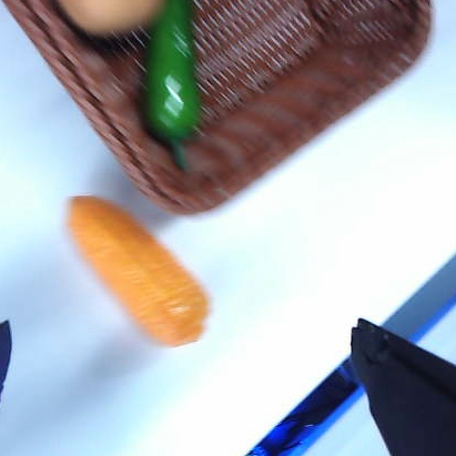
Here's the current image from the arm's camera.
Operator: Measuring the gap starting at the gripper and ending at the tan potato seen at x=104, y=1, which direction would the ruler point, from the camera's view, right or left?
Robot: left
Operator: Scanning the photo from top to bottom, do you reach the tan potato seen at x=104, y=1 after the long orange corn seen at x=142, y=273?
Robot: no
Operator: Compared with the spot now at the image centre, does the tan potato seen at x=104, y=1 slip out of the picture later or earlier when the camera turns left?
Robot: later
